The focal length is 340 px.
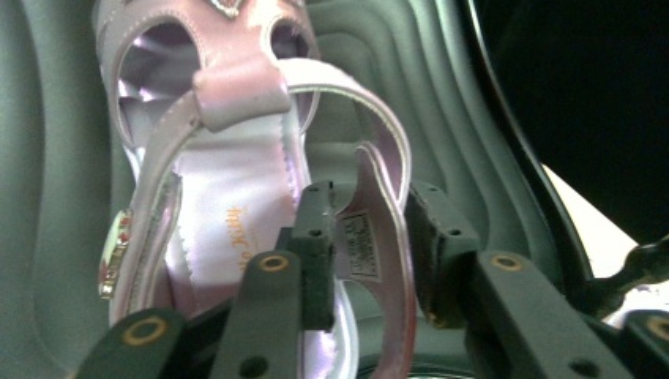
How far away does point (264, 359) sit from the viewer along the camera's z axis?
4.8 cm

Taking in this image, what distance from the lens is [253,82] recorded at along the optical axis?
0.071 m

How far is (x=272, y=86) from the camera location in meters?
0.077

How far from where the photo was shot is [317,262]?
0.075 metres

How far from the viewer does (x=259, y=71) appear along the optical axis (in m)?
0.073

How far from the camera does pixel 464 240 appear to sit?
75mm

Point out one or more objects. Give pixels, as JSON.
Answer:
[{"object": "lilac sandal", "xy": [229, 158]}]
